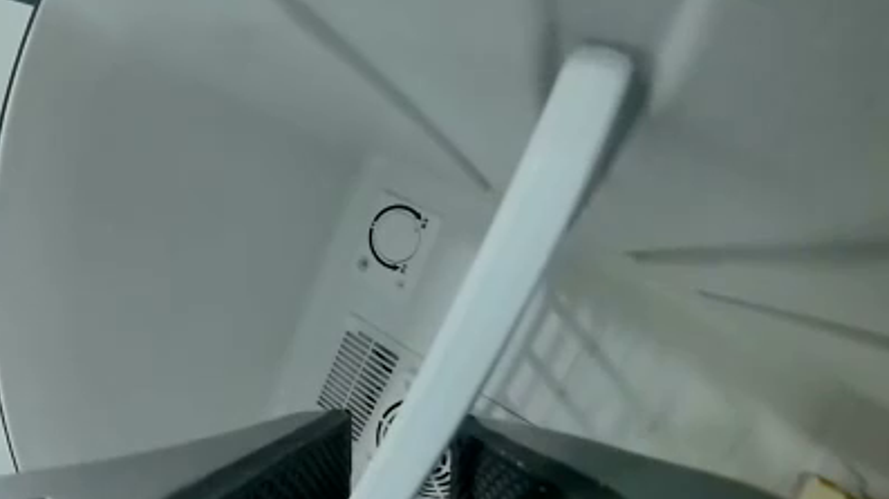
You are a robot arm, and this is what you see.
the dial camera depth (cm) = 23.0
true width of the dial (cm) = 3.9
